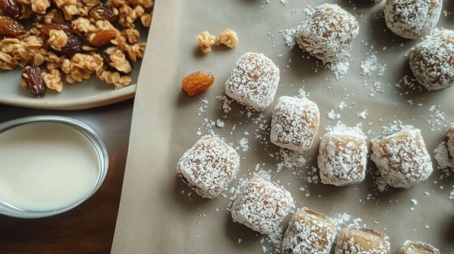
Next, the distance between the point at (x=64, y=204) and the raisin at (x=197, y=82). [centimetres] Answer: Roughly 9.1 cm in a straight line.
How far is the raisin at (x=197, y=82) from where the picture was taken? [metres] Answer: 0.246 m.
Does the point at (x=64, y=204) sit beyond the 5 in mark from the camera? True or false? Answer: true
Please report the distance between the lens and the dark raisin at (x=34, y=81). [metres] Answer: Close to 0.251 m.
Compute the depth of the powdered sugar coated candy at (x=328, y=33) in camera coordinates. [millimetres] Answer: Maybe 243 mm.
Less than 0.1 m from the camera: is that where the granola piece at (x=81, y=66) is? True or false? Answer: false
